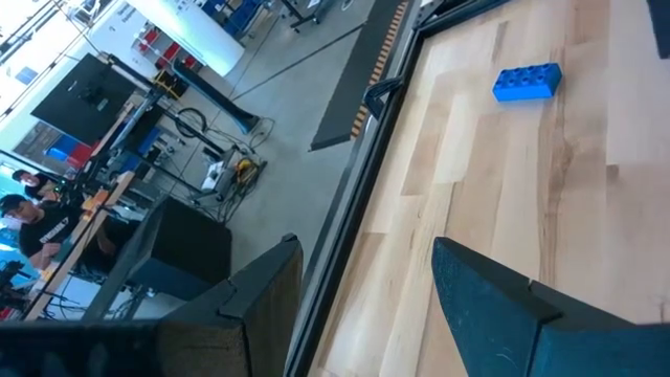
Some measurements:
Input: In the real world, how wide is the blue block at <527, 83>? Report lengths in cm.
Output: 3.6 centimetres
